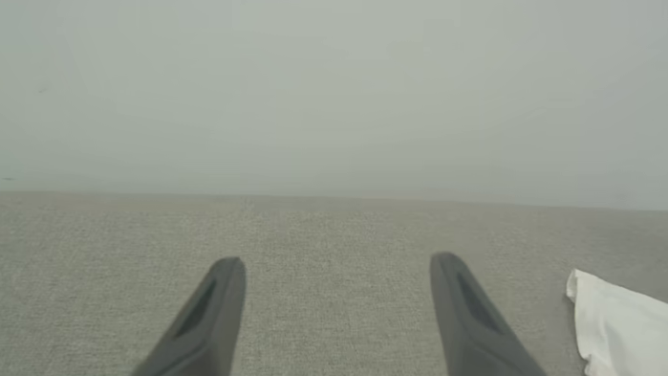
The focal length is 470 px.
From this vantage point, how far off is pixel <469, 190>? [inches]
around 25.6 in
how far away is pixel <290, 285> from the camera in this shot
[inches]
around 12.3 in
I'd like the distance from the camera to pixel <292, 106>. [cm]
around 56.8 cm
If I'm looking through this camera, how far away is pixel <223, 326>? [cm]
around 8.6 cm
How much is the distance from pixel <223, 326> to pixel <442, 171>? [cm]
around 57.0 cm
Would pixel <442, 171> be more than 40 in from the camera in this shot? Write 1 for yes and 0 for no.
0
